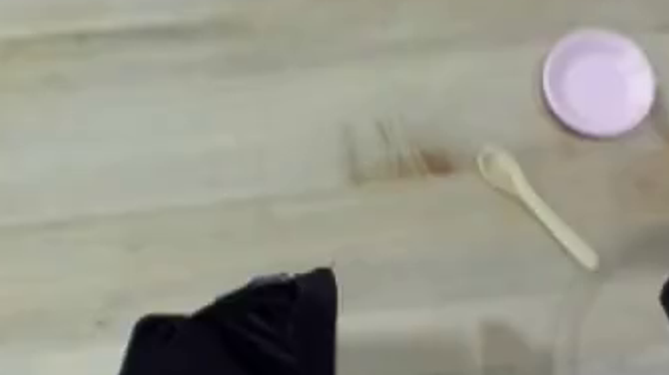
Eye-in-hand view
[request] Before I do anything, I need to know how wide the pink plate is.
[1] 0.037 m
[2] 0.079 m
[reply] [2]
